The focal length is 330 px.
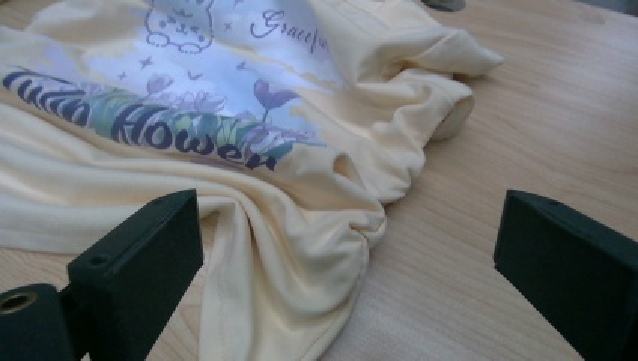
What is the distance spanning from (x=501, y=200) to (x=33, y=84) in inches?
11.88

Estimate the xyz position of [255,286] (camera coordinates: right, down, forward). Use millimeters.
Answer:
(-33, 55, 168)

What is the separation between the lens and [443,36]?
0.226 meters

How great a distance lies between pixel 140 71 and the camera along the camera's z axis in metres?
0.256

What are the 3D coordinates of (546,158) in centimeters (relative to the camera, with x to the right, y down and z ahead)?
(15.9, -1.5, 22.5)

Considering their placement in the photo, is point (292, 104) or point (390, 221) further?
point (292, 104)

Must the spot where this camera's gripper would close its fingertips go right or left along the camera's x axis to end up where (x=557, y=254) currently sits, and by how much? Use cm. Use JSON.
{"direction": "right", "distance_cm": 4.5}

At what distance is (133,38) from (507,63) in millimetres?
329

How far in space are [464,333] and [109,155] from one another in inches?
8.60

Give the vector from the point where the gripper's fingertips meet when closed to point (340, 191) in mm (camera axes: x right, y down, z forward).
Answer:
(3, 0, 63)

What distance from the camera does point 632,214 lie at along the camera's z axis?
202 mm

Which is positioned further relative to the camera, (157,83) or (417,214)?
(157,83)

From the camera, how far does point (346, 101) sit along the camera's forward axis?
0.814 feet

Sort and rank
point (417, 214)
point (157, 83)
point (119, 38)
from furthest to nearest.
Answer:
point (119, 38)
point (157, 83)
point (417, 214)

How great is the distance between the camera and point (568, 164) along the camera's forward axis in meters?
0.223

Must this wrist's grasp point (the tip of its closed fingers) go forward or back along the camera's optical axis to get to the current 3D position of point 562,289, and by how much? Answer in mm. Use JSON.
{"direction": "back", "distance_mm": 40}

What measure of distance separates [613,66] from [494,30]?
0.348 feet

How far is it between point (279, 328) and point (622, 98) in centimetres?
32.2

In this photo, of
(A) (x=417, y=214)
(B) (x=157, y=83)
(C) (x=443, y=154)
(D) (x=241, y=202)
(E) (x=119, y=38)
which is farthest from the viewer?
(E) (x=119, y=38)

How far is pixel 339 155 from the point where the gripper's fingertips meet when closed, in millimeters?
65

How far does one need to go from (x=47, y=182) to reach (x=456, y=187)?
24.3 centimetres

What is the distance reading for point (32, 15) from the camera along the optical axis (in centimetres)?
29.4

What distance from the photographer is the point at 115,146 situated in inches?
7.55

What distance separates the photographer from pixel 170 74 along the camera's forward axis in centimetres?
25.6

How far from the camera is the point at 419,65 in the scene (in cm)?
23.3

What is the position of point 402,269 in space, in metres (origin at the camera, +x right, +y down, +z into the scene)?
(0.045, 0.049, 0.176)

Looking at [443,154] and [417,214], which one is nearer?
[417,214]
